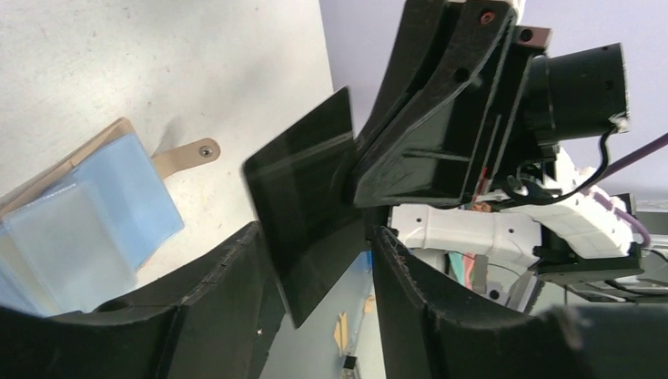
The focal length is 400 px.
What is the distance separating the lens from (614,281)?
627 mm

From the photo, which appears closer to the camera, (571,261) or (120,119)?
(120,119)

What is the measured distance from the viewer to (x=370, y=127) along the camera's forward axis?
0.173 meters

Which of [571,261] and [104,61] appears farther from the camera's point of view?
[571,261]

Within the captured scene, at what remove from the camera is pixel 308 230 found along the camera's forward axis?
143mm

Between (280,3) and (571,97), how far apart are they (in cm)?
40.8

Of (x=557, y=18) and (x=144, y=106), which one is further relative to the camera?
(x=557, y=18)

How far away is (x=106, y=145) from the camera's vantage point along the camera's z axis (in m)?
0.273

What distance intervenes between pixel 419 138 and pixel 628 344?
155 millimetres

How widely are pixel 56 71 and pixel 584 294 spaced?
28.98 inches

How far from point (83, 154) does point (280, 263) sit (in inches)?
7.90

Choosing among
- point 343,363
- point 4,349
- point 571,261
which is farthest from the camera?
point 343,363

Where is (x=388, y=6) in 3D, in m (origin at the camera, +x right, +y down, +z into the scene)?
(0.093, -0.312, 0.669)

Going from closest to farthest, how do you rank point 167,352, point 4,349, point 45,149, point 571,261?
point 4,349
point 167,352
point 45,149
point 571,261

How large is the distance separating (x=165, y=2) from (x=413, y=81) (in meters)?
0.251

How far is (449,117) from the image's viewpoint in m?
0.199

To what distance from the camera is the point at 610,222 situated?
40.6 cm

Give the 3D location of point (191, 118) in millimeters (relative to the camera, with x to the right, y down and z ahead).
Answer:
(-134, -66, 367)

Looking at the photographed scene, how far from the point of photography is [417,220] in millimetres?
539

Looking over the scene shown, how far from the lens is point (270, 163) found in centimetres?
11.7

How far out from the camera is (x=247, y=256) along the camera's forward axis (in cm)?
11.7

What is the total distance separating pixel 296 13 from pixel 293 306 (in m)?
0.528

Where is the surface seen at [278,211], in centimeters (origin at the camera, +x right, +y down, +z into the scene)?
(-1.8, 0.7, 12.6)
